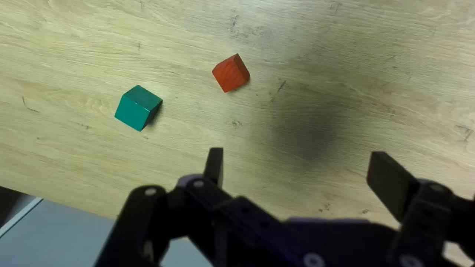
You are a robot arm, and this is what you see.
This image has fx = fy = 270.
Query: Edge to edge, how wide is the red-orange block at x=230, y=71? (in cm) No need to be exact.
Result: 5 cm
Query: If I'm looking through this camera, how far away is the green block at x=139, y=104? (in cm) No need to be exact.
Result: 44 cm
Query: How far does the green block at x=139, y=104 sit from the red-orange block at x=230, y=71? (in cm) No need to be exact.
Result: 16 cm
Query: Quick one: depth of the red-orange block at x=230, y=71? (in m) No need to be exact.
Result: 0.40 m
